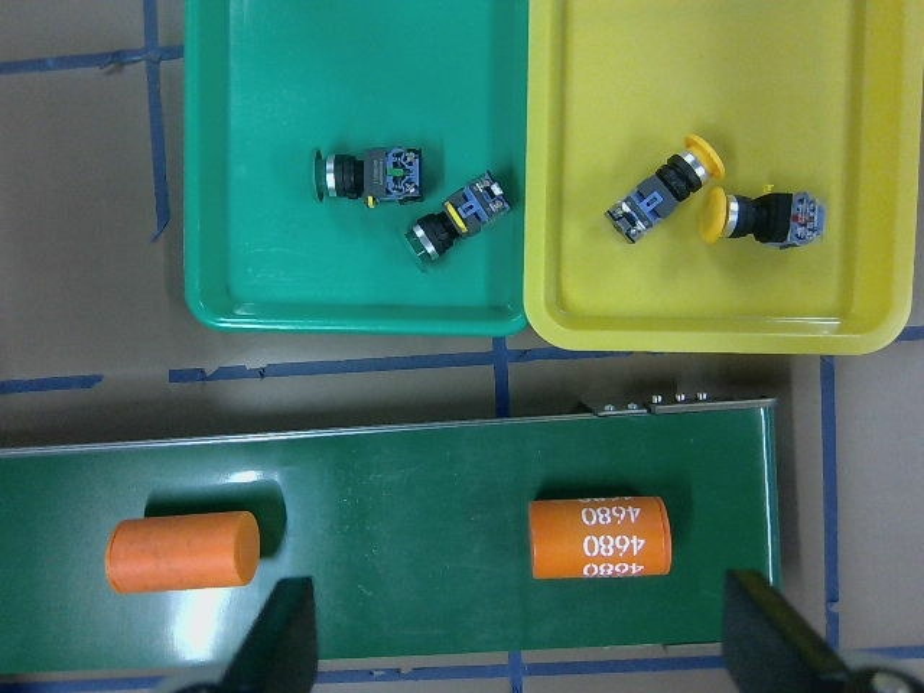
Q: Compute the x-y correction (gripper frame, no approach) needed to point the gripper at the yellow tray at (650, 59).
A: right: 0.119 metres, up: 0.226 metres
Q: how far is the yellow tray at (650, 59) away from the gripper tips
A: approximately 0.430 metres
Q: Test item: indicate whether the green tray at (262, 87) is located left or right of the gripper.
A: left
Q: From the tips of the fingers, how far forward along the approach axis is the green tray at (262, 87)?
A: approximately 0.354 metres
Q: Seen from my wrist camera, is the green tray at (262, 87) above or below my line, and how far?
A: up: 0.209 metres
